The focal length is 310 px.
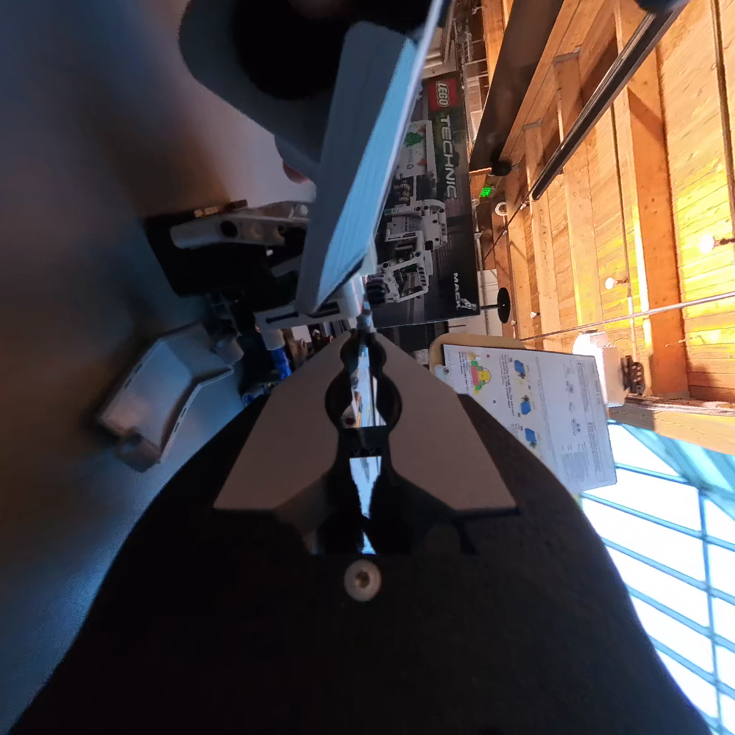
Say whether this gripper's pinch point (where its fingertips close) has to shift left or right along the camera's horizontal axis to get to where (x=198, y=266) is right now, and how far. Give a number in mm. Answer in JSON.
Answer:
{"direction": "left", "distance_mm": 57}

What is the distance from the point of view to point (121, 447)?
8.0cm

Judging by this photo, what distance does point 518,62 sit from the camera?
4.50 metres

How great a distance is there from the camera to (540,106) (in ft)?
16.27

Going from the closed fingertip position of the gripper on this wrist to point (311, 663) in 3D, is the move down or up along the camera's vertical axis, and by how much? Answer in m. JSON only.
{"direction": "down", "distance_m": 0.055}

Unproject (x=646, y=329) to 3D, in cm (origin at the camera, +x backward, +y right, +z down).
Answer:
(-314.8, 285.0, -38.5)

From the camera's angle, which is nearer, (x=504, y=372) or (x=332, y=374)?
(x=332, y=374)

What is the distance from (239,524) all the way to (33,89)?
0.368 ft

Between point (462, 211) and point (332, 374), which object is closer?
point (332, 374)

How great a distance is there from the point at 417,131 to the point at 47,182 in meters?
0.52

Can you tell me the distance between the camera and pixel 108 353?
0.09 m

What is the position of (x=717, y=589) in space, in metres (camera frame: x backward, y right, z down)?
(-4.145, 4.706, 2.982)

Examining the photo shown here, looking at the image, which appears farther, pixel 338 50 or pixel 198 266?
pixel 198 266

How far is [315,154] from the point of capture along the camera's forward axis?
78 mm

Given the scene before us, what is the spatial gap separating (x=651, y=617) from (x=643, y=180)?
20.917 feet

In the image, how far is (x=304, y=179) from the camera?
16.2cm

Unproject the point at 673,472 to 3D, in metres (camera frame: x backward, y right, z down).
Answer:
(-4.738, 4.697, 1.620)

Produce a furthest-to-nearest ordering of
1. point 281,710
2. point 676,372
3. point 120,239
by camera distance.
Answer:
point 676,372 > point 120,239 > point 281,710

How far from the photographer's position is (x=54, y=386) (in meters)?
0.07

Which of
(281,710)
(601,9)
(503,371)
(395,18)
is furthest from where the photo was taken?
(601,9)

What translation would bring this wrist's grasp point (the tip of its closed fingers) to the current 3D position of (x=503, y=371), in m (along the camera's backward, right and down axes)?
(-0.441, 0.262, 0.022)

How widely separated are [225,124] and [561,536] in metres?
0.21

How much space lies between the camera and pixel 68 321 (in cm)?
7.6

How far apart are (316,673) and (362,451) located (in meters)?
0.12

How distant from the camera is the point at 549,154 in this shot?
16.199 ft

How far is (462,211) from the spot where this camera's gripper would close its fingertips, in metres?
0.41

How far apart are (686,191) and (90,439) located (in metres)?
4.47
